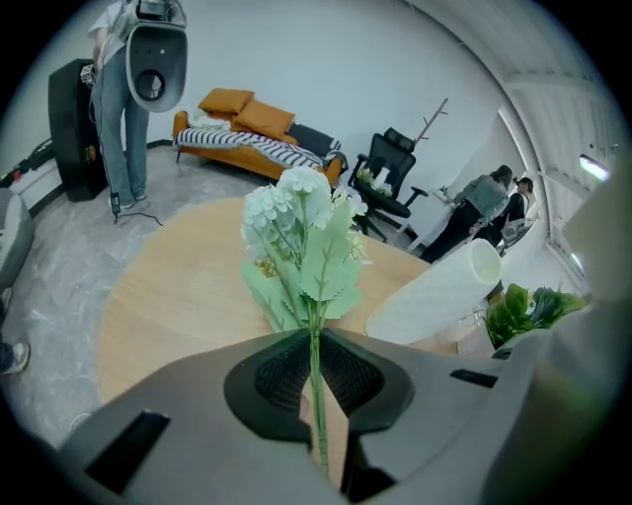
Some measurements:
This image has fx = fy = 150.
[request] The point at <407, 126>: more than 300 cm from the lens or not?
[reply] nope
